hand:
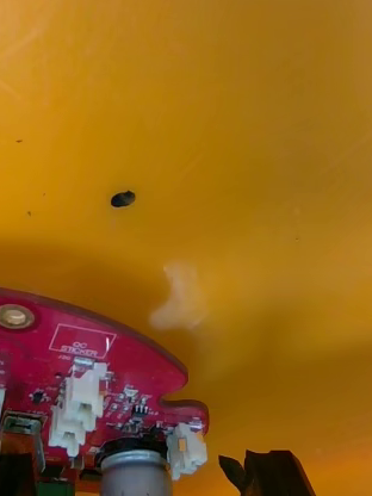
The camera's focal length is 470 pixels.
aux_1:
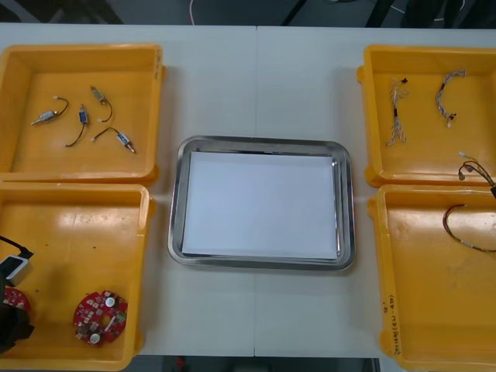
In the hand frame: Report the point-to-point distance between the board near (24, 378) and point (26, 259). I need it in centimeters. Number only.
2.1

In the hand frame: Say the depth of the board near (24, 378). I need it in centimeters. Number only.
8.0

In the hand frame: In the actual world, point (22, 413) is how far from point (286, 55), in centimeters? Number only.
7.8

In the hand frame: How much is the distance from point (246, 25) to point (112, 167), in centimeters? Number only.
2.8

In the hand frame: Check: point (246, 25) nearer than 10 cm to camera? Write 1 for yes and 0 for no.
1

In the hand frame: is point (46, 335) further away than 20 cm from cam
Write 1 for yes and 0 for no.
0

